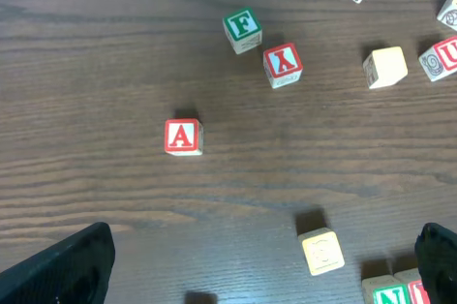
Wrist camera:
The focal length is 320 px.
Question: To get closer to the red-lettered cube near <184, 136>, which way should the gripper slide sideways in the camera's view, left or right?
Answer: left

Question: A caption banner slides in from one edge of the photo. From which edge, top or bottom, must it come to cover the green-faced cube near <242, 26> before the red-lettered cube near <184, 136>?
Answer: top

